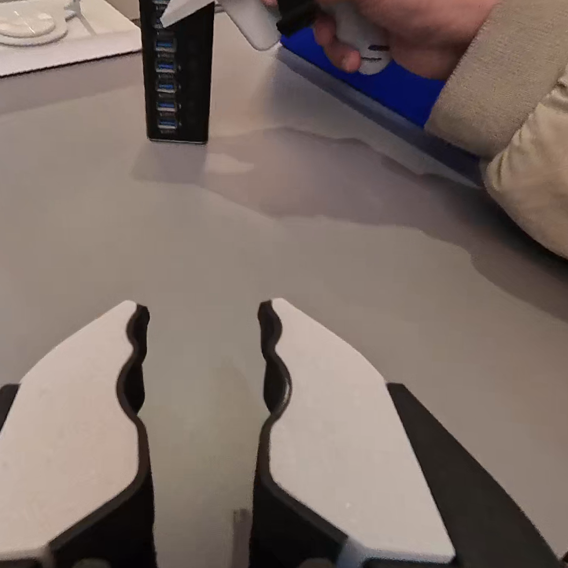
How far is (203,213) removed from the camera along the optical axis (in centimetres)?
31.1

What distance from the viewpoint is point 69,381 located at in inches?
3.31

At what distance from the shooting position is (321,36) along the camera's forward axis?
0.34 m

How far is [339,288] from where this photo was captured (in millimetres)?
286

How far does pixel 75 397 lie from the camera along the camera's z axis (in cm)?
8.0

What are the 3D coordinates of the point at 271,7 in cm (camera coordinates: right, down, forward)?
(-1.4, -17.4, 30.7)

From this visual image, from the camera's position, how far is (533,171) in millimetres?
298

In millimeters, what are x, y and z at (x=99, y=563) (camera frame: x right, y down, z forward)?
(-25, 38, 51)

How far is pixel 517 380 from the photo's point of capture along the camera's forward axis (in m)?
0.26

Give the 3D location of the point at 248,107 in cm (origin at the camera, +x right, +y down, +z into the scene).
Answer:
(-4.0, -15.9, 42.7)

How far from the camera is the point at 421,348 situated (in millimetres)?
265

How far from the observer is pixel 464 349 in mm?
271
